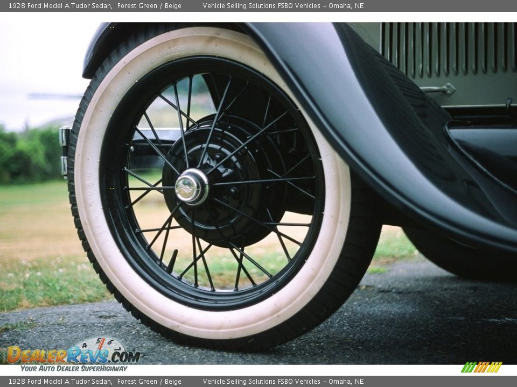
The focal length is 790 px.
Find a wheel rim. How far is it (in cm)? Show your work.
Pixel: (211, 183)
Edge pixels: (177, 61), (244, 306)
Size in pixels = √((244 - 177)² + (306 - 61)²) = 254 px
Actual size ≈ 58.3 cm
Depth = focal length × actual size / size in pixels = 790 × 58.3 / 254 = 181.3 cm
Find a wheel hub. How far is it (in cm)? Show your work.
Pixel: (224, 184)
Edge pixels: (195, 127), (255, 242)
Size in pixels = √((255 - 195)² + (242 - 127)²) = 130 px
Actual size ≈ 29.2 cm
Depth = focal length × actual size / size in pixels = 790 × 29.2 / 130 = 177.4 cm
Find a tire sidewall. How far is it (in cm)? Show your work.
Pixel: (109, 244)
Edge pixels: (128, 53), (268, 328)
Size in pixels = √((268 - 128)² + (328 - 53)²) = 309 px
Actual size ≈ 66.1 cm
Depth = focal length × actual size / size in pixels = 790 × 66.1 / 309 = 169.0 cm
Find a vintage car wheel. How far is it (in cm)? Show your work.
Pixel: (213, 193)
Edge pixels: (113, 53), (307, 327)
Size in pixels = √((307 - 113)² + (327 - 53)²) = 336 px
Actual size ≈ 75.1 cm
Depth = focal length × actual size / size in pixels = 790 × 75.1 / 336 = 176.6 cm
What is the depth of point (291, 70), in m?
1.52
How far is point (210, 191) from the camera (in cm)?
172.8
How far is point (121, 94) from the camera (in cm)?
175.2
